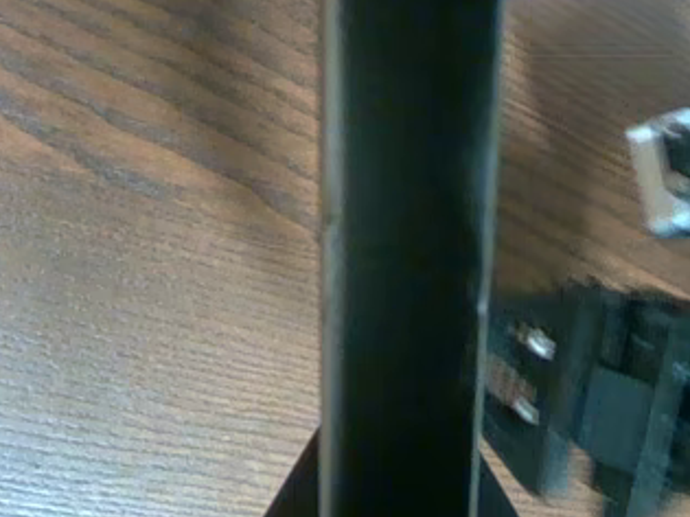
Along the camera's viewing axis, pixel (47, 5) is 10 inches out.
Between pixel (246, 25) and pixel (553, 320), the more distant from the lens is pixel (246, 25).
Pixel (629, 281) lies at roughly 15 inches from the camera.
In the real scene, pixel (553, 320) and pixel (47, 5) are separated by 8 inches, point to point.
Measured from the camera, pixel (511, 152) is 13 inches away.
A string stretched from pixel (511, 152) to pixel (246, 25) would measure 5 inches.
As for pixel (44, 145) and pixel (542, 480), the farther away is pixel (44, 145).
